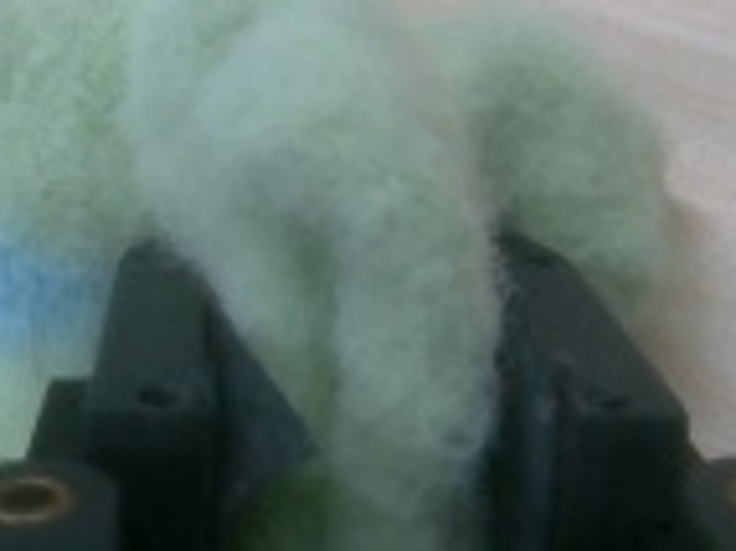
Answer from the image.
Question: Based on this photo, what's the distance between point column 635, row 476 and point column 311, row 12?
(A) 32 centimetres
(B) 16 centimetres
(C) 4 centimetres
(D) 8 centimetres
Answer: C

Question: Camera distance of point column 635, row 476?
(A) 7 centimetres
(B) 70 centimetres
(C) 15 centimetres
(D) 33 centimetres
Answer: A

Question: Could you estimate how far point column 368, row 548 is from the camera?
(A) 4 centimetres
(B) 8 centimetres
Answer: B

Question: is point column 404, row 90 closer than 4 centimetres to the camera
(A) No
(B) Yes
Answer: A

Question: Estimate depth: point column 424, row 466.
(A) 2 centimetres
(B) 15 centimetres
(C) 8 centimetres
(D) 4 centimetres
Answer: C

